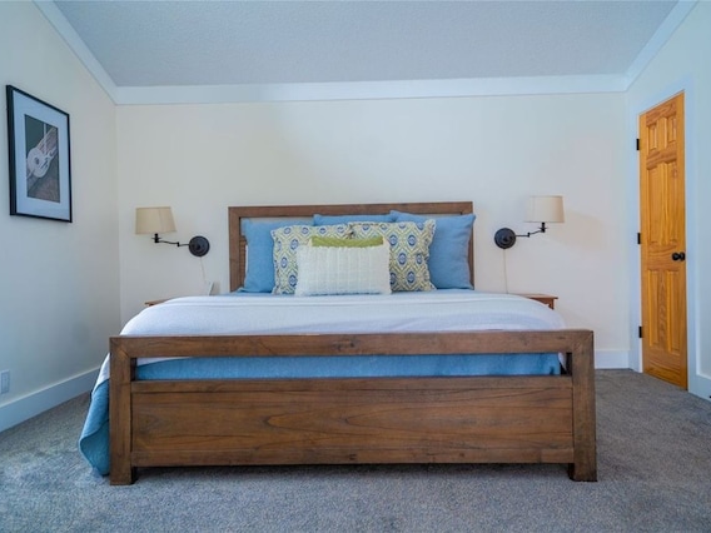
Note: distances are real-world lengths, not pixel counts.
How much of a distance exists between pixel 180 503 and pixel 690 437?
2.16 meters

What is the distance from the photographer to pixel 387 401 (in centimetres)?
171

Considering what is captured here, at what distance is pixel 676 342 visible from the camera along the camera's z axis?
3.09 meters

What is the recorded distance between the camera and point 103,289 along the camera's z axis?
11.1ft

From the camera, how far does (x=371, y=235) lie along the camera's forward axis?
116 inches

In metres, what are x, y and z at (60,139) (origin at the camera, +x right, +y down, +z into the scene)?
(-1.80, -0.78, 2.94)

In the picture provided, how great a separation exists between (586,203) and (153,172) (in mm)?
3239

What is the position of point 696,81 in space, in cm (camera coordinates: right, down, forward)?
(199, -108, 285)

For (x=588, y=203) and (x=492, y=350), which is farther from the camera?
(x=588, y=203)

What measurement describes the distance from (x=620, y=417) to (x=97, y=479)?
7.85 ft

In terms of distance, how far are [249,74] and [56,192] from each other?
1522mm

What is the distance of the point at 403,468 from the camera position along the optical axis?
186 centimetres

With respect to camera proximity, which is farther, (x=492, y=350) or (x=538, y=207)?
(x=538, y=207)

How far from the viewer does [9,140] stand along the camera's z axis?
8.23 feet

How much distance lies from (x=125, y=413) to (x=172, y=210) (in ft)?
7.27

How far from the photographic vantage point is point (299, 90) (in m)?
3.60

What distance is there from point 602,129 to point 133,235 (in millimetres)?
3585

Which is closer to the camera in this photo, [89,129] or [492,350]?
[492,350]

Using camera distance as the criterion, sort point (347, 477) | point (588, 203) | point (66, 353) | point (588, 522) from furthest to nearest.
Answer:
point (588, 203)
point (66, 353)
point (347, 477)
point (588, 522)

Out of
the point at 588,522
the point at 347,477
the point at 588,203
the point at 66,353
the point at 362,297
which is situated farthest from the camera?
the point at 588,203

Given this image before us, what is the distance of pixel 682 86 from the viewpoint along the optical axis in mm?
2964

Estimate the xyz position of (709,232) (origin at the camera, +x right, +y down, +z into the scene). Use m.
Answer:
(2.00, -0.20, 2.77)

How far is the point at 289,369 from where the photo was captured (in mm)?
1757
